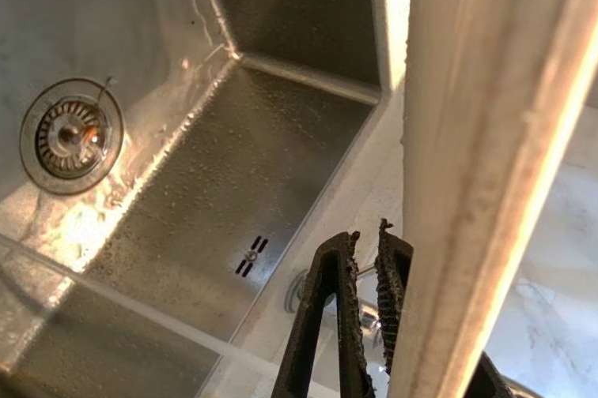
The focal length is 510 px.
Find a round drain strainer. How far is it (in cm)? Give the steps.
Location: (73, 123)
Opposite edges: (71, 79), (71, 193)
Size in the image = 193 - 79 = 114 px
Physical size: about 10.8 cm
Depth = focal length * physical size / size in the image = 510 * 10.8 / 114 = 48.3 cm
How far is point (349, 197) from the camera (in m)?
0.581
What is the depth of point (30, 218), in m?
0.469
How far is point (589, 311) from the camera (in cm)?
58.8
